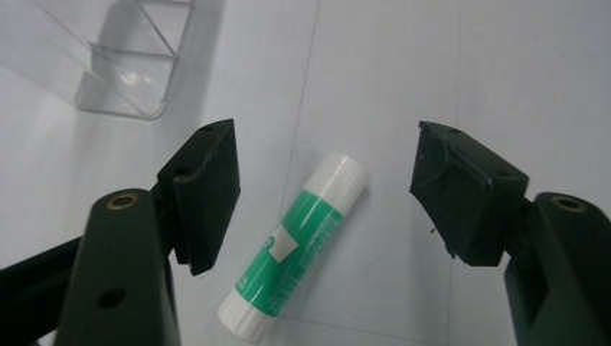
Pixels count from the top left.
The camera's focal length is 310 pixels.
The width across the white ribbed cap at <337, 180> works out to 0.9 in.
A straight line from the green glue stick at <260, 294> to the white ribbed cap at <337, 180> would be 2.5 in long.
